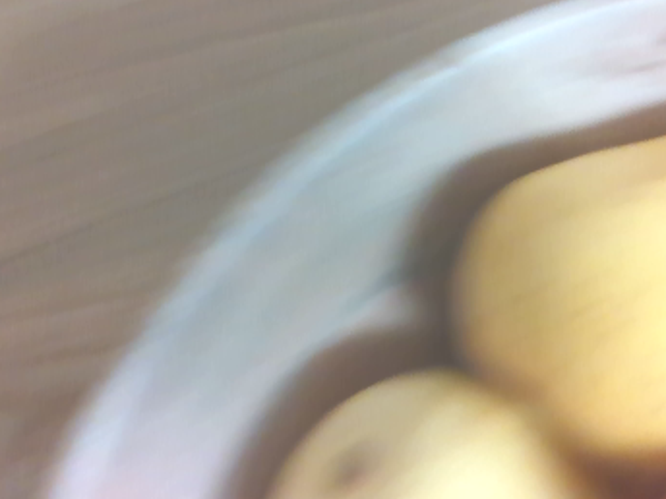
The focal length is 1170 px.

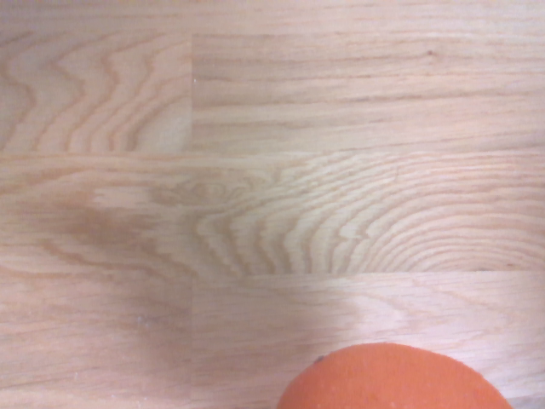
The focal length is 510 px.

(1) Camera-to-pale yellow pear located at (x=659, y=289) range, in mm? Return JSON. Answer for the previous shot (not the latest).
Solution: {"result_mm": 218}
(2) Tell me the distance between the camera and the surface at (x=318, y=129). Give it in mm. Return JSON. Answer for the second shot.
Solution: {"result_mm": 197}
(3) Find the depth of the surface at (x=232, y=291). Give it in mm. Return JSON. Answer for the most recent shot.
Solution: {"result_mm": 197}
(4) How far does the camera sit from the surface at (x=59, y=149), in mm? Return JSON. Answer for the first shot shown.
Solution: {"result_mm": 306}
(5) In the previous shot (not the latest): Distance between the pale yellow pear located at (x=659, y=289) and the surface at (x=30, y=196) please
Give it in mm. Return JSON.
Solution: {"result_mm": 165}
